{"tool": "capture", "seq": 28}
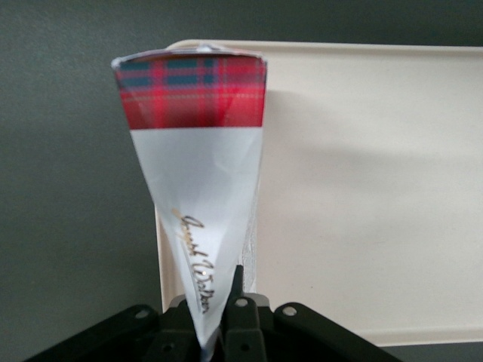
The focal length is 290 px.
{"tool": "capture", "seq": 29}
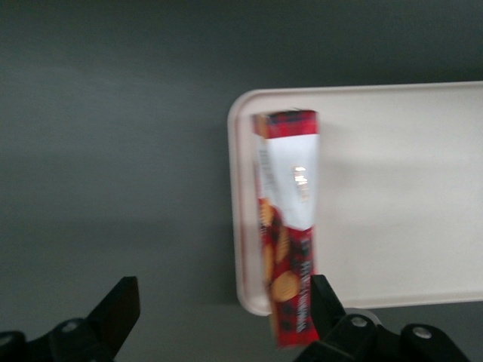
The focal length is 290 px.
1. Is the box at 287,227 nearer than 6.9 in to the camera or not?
no
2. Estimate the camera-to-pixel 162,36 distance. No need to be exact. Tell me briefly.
Seen from the camera, pixel 162,36 lies at a depth of 12 in.
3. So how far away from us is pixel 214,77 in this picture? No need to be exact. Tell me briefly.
Along the camera's viewing axis, pixel 214,77 is 12 in out.
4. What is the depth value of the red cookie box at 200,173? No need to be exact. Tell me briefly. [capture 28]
Along the camera's viewing axis, the red cookie box at 200,173 is 3 in out.
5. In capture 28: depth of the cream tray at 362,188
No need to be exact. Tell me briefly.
From where the picture was taken, the cream tray at 362,188 is about 10 in away.
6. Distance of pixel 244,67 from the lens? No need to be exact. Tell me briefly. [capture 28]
The z-distance from the camera to pixel 244,67 is 3 in.
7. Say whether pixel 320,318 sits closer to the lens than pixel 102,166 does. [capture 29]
yes
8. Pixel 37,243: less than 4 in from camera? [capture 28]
no
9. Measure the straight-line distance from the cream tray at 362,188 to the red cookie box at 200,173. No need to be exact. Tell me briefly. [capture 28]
Straight-line distance, the cream tray at 362,188 to the red cookie box at 200,173: 8 in.
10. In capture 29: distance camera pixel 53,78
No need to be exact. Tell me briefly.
The camera is separated from pixel 53,78 by 12 in.
